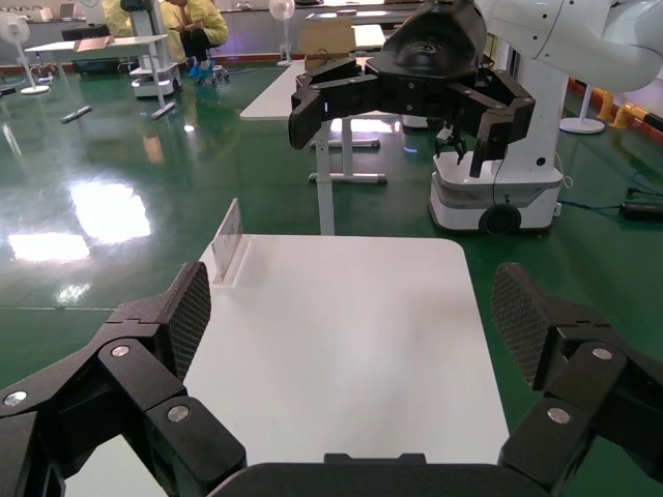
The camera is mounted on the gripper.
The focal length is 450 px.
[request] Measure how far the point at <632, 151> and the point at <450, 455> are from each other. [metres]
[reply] Approx. 3.190 metres.
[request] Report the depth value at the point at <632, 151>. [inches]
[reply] Approx. 119.0 inches.
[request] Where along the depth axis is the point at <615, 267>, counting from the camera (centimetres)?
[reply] Approx. 189.2 centimetres.
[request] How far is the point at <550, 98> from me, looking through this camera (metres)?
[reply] Approx. 1.718 metres.
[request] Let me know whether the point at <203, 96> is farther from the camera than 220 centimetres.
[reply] Yes.
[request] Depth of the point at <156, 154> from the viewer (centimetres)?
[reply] Approx. 311.3 centimetres.
